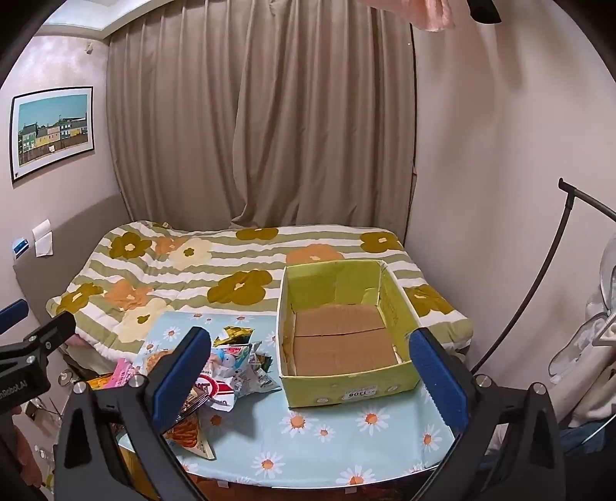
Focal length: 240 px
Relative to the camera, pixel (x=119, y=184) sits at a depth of 130 centimeters.
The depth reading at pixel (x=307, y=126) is 129 centimeters.
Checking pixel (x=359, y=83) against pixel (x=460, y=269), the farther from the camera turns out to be pixel (x=359, y=83).
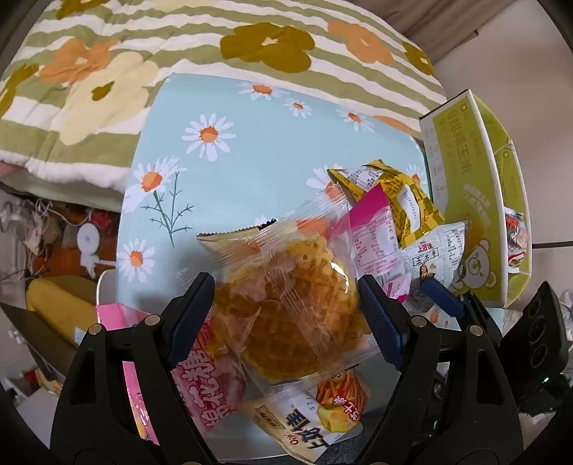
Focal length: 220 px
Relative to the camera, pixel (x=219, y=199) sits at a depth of 20 centimeters.
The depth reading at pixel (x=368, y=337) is 11 centimeters.
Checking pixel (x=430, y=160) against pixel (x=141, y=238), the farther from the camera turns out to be pixel (x=430, y=160).
